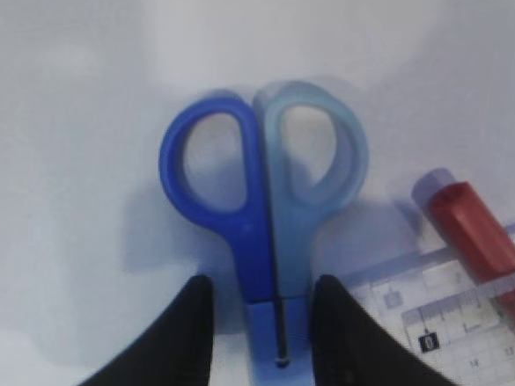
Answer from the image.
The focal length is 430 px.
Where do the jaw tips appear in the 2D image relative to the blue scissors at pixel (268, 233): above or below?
below
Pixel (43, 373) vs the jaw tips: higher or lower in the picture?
lower
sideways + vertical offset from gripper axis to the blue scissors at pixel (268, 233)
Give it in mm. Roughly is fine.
right: 1 / up: 23
